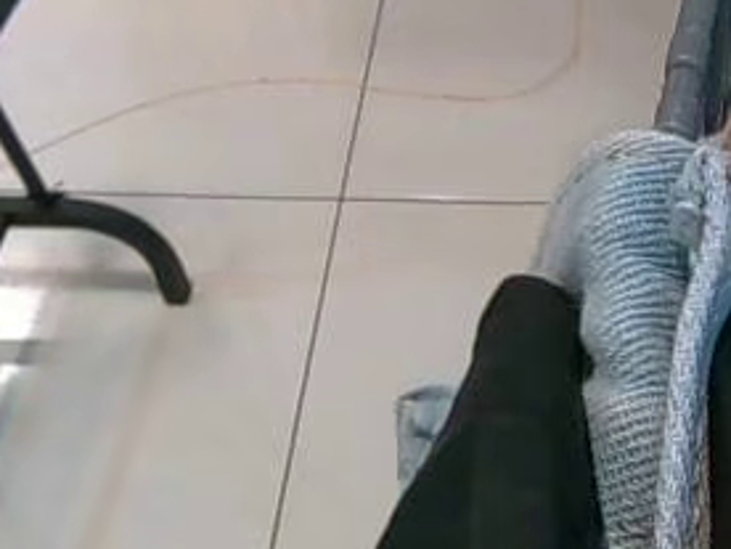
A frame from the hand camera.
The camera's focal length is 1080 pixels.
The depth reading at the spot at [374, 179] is 123 cm.
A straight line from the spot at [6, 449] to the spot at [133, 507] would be 14 cm long.
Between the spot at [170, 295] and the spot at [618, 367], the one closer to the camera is the spot at [618, 367].
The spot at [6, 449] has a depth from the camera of 106 cm.
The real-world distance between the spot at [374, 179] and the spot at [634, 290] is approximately 116 cm.
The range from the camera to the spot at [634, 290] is 8 cm.
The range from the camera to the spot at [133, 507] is 100 cm.
